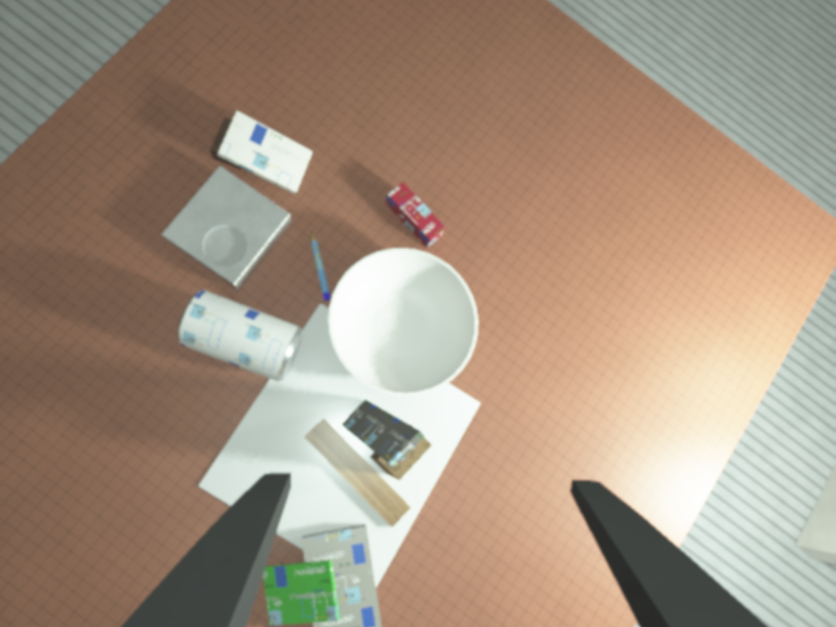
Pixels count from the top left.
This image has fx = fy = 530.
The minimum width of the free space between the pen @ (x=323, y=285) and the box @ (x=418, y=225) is 101 mm.
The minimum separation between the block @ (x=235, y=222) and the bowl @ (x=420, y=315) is 101 mm.
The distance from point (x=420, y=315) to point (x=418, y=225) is 111 mm.
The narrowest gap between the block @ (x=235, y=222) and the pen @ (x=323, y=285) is 27 mm.
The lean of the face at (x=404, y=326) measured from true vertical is 90°.
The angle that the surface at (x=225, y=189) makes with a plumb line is 90°.
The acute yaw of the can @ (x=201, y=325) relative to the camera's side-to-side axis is 20°.
